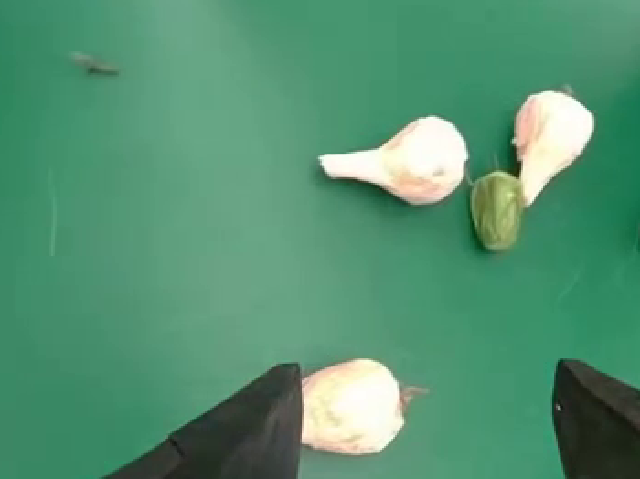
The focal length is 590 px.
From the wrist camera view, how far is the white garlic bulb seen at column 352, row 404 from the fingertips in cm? 13.9
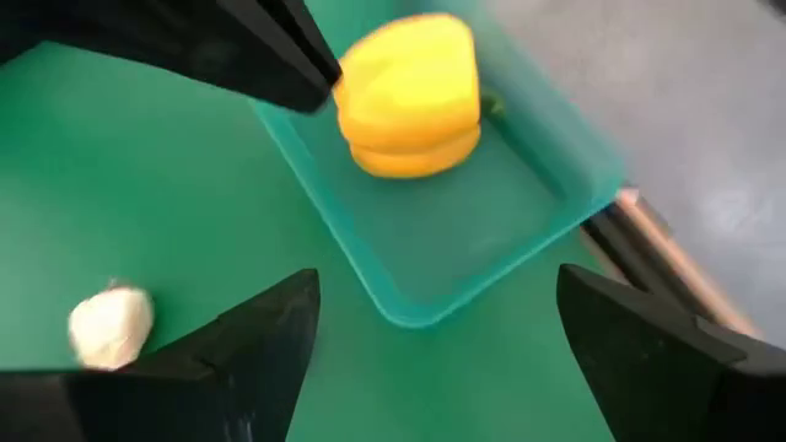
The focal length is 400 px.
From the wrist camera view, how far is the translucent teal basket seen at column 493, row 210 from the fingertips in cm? 15.3
